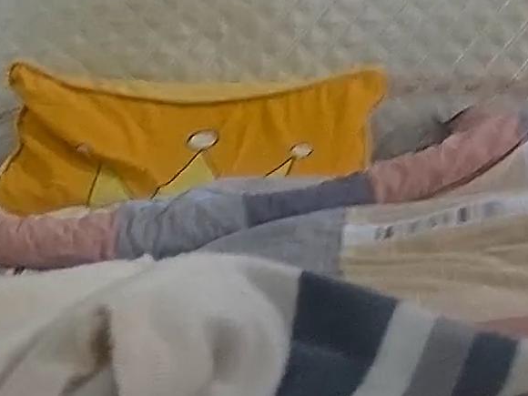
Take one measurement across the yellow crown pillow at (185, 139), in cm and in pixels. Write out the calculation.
Real size ≈ 57.6 cm
Edges: (17, 137), (370, 143)
Size in the image = √((370 − 17)² + (143 − 137)²) = 353 px
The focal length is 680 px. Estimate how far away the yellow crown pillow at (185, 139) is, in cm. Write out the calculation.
Distance from the camera = focal length × real size / size in the image = 680 × 57.6 / 353 = 111.0 cm
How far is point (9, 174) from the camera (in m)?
1.087
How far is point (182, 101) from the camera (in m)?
1.083
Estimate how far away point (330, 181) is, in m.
0.816
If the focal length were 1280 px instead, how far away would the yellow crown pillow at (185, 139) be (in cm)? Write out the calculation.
Distance from the camera = focal length × real size / size in the image = 1280 × 57.6 / 353 = 208.9 cm
